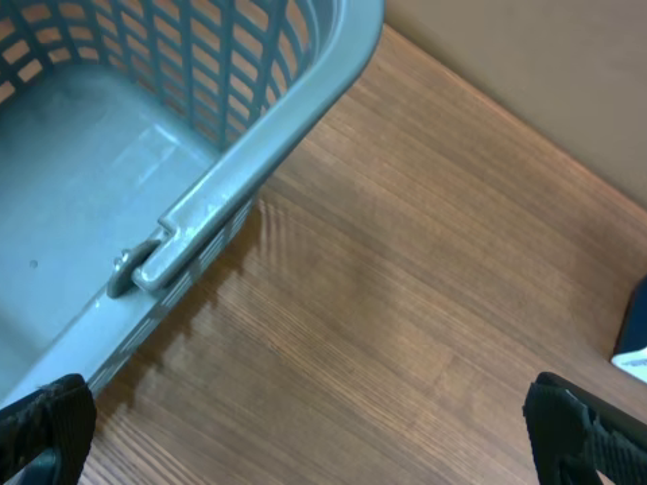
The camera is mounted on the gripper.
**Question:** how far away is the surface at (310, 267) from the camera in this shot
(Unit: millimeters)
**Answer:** around 433 mm

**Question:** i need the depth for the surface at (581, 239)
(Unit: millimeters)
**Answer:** around 498 mm

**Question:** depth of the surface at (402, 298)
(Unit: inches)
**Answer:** around 17.4 in

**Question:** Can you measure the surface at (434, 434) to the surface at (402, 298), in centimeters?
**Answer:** around 13.1 cm

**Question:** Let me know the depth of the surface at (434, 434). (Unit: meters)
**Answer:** around 0.413 m

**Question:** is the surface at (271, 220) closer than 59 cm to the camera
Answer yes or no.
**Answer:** yes

